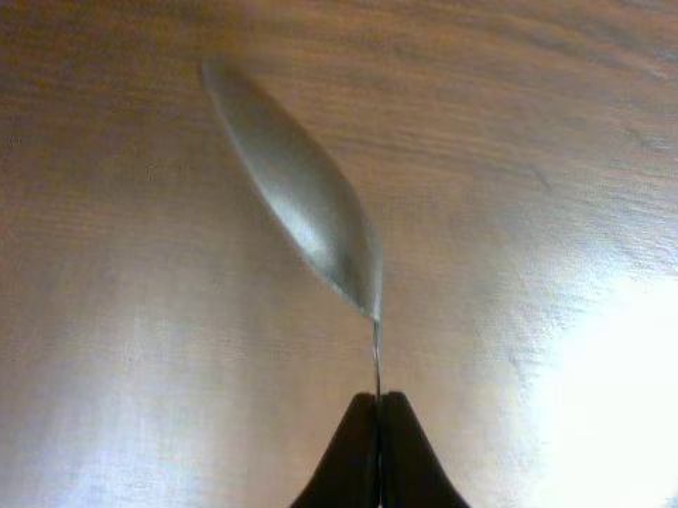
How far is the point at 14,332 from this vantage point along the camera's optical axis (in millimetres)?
130

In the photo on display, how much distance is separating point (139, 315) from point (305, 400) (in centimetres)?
5.1

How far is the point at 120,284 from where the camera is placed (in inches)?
4.74

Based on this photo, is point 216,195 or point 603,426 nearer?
point 216,195

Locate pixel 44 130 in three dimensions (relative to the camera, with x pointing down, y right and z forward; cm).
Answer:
(-2.6, -6.2, 10.3)

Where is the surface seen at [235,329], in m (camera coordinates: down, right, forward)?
(0.020, -0.027, 0.125)

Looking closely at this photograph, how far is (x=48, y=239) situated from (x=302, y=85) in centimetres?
7.2

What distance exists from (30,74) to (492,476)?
166mm

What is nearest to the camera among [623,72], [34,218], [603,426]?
[623,72]

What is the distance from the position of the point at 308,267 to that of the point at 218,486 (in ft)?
0.302

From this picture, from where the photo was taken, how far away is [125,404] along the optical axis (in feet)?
0.461

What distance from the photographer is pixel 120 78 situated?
0.097 metres

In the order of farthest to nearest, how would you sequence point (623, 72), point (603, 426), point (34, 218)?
point (603, 426) → point (34, 218) → point (623, 72)

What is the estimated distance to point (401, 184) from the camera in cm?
10.2

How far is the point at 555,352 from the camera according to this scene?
12.2 centimetres

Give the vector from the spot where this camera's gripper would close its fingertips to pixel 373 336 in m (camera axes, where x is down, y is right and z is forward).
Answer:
(-0.012, 0.001, 0.028)

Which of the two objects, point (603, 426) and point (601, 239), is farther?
point (603, 426)

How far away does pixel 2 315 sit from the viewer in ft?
0.419

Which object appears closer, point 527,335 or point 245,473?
point 527,335

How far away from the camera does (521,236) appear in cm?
10.6

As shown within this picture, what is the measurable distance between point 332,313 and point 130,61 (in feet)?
0.235

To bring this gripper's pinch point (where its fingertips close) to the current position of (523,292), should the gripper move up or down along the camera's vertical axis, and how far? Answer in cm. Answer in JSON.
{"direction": "up", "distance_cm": 2.4}

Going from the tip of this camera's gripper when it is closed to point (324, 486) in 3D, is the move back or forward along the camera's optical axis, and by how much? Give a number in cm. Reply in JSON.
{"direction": "back", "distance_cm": 3.5}

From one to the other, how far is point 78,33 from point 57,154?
0.027 m

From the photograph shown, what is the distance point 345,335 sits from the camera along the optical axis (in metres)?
0.123

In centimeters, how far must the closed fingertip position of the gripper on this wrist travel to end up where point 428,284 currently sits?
3.6

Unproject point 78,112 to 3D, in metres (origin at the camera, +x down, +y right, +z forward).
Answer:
(-0.030, -0.054, 0.101)
